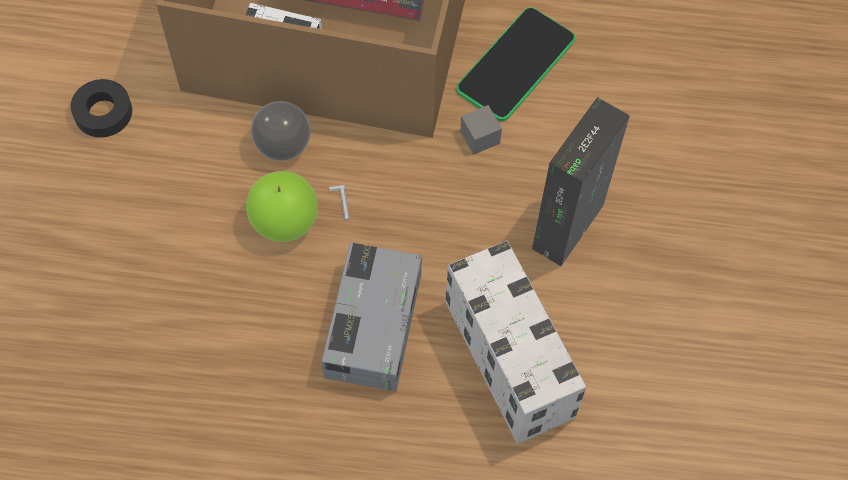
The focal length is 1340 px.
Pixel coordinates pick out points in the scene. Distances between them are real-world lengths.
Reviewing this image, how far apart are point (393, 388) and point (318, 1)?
1.583ft

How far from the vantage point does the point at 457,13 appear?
1.553 meters

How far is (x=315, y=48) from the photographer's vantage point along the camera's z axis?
1422 millimetres

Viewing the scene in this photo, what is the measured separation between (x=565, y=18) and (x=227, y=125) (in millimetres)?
425

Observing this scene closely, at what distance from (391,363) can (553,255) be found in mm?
226

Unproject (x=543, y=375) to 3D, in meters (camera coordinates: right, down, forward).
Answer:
(0.117, 0.132, 1.311)

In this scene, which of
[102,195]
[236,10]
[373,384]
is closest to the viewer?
[373,384]

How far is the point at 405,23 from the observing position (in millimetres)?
1604

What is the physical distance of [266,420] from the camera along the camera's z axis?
4.560 ft

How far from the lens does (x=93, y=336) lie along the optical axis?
1428 millimetres

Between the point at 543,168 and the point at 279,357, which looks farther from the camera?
the point at 543,168

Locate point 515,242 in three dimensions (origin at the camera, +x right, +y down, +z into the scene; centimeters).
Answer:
(10.1, 0.3, 148.3)

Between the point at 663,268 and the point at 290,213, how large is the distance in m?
0.412

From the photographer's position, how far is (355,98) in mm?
1497

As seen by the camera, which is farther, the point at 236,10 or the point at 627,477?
the point at 236,10

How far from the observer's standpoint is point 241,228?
1486 mm

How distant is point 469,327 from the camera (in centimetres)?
138.2

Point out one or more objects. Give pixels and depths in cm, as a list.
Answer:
- phone (516, 63): 157.5 cm
- box (513, 342): 132.5 cm
